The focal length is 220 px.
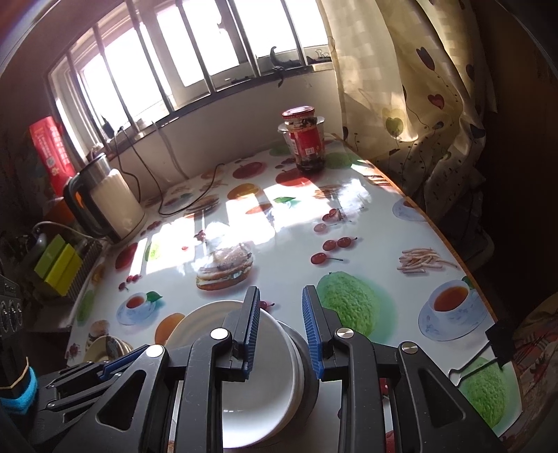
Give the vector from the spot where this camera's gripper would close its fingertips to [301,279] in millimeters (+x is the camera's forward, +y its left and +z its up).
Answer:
(128, -26, -16)

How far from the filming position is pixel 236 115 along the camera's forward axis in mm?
545

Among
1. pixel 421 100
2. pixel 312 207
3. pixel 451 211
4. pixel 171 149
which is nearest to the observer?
pixel 312 207

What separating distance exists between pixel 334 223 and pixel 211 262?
0.645ft

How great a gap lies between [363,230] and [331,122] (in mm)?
463

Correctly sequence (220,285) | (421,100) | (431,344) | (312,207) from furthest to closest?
(421,100)
(312,207)
(220,285)
(431,344)

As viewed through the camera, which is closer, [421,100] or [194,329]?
[194,329]

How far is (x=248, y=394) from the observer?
0.434 ft

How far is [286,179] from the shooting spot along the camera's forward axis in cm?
44.1

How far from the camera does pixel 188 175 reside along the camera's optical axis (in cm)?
63.9

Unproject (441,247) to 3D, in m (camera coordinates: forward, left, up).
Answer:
(0.218, -0.210, -0.014)

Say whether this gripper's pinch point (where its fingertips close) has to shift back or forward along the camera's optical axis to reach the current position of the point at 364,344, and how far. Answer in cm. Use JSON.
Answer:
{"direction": "back", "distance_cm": 6.1}

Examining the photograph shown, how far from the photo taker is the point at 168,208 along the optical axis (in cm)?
52.0

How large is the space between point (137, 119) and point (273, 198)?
1.790 ft

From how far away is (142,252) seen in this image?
40.8cm

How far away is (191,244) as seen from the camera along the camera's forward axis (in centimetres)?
37.3

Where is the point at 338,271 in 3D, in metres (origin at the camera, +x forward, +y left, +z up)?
(0.249, -0.072, -0.042)

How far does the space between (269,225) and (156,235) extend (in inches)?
11.01

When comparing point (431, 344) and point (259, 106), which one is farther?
point (259, 106)

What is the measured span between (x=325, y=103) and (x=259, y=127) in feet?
0.709

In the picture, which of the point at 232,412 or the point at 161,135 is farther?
the point at 161,135

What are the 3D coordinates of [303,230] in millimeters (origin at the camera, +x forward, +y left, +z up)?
(318, -37, 10)

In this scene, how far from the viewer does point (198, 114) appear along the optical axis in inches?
20.55

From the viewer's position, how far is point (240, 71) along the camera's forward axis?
0.498m

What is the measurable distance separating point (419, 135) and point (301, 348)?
52.4cm

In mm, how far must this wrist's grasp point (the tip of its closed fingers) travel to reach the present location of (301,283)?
127

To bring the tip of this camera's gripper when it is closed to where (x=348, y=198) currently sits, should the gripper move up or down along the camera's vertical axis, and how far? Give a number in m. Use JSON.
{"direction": "up", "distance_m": 0.099}
